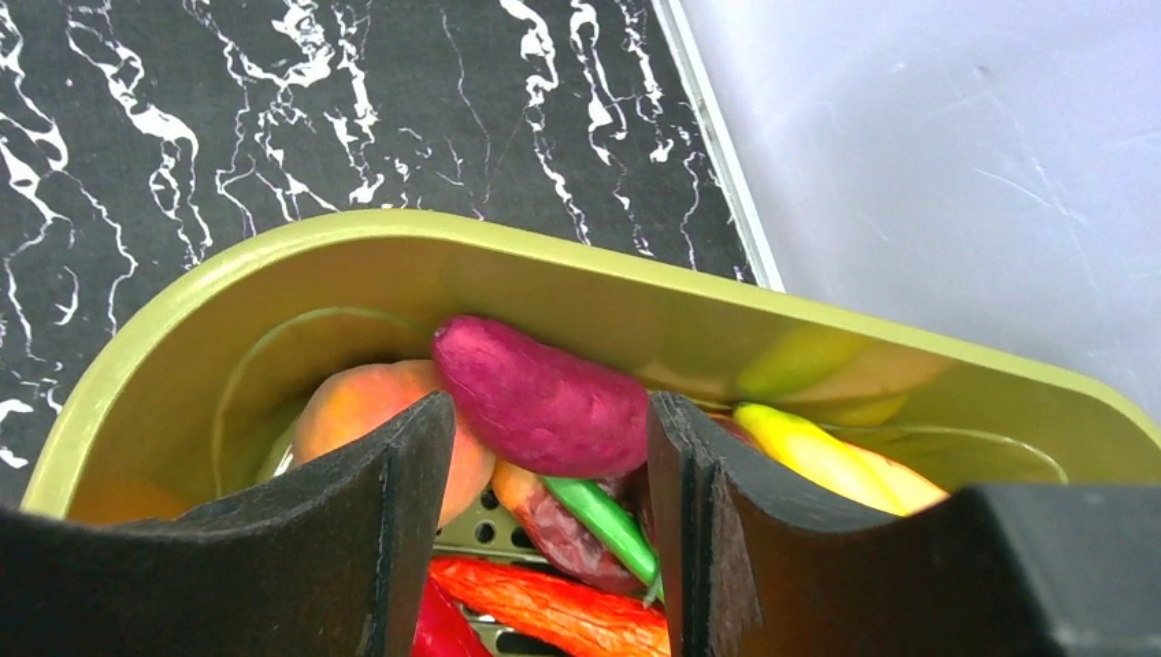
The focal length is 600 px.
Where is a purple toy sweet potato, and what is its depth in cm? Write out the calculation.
Position in the image: (553, 409)
Edges: (512, 463), (559, 349)
Span in the image = sqrt((559 - 512)^2 + (463 - 349)^2) = 123 px
Real span ≈ 4.5 cm
Depth = focal length * real span / span in the image = 600 * 4.5 / 123 = 22.0 cm
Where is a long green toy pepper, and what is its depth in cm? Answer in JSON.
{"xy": [578, 493], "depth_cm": 25.6}
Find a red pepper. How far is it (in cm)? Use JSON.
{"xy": [598, 623], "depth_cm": 25.9}
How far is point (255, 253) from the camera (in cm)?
14.1
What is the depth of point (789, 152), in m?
0.403
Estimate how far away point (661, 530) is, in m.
0.123
